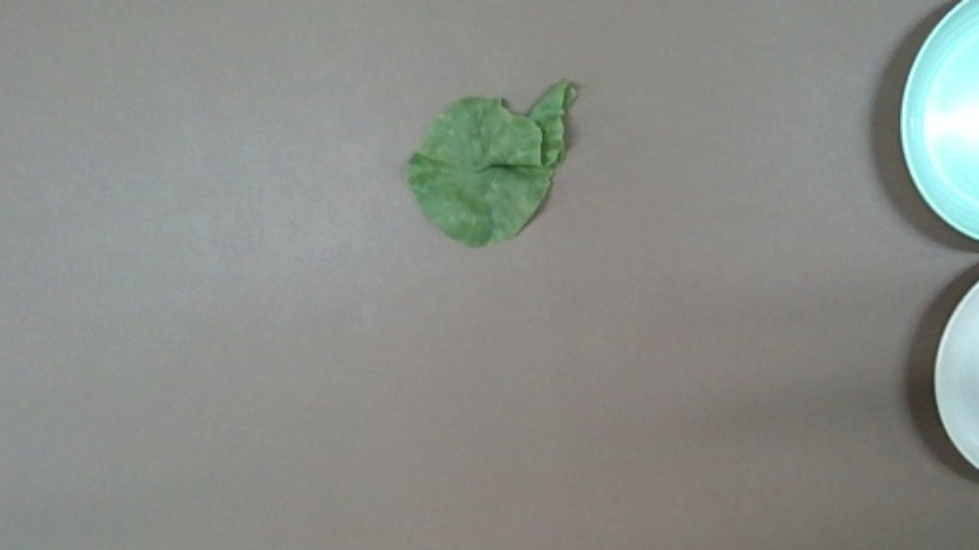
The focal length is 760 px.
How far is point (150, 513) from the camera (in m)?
0.646
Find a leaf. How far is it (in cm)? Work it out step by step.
Pixel: (482, 165)
Endpoints: (435, 122), (551, 180)
Size in pixels = √((551 - 435)² + (180 - 122)²) = 130 px
True size ≈ 10.1 cm
Depth = focal length · true size / size in pixels = 760 · 10.1 / 130 = 59.0 cm
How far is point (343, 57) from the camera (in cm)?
58.4
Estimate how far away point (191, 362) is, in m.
0.624
